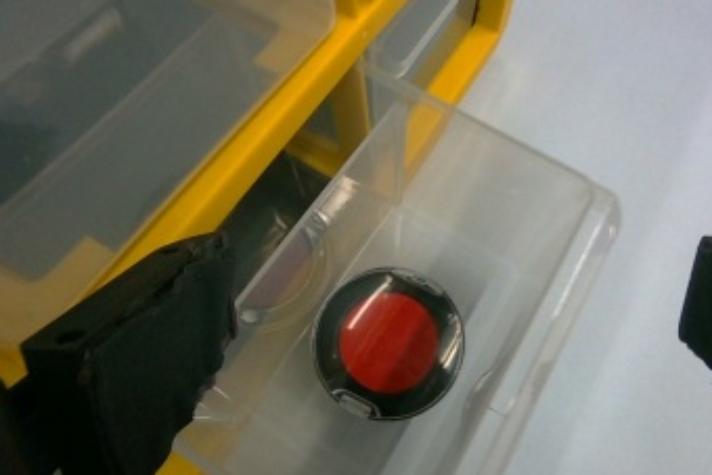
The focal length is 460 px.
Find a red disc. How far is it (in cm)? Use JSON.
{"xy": [388, 342], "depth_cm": 18.2}
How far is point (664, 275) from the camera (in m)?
0.233
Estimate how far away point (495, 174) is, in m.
0.157
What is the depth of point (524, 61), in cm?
28.6
